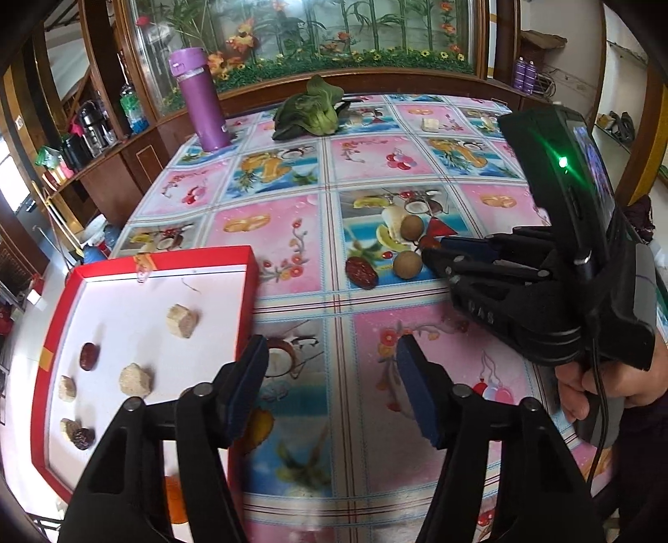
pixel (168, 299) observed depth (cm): 20.2
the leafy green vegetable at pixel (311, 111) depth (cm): 33.8
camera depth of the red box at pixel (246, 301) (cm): 17.7
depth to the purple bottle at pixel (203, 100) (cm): 33.7
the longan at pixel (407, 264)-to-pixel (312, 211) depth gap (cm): 7.5
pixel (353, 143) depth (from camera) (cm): 35.2
